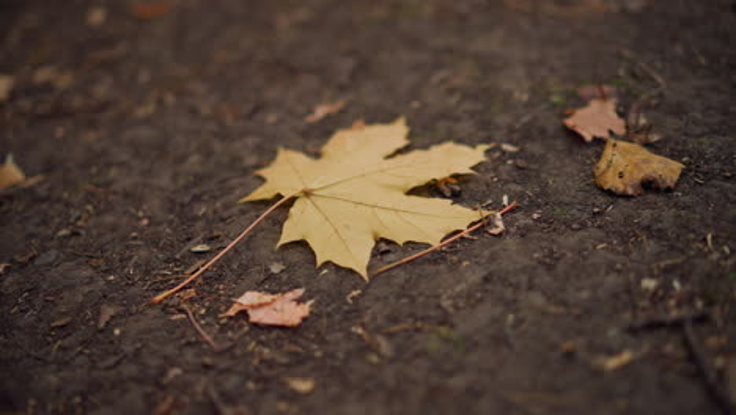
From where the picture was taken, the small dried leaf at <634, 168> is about 12 inches away.
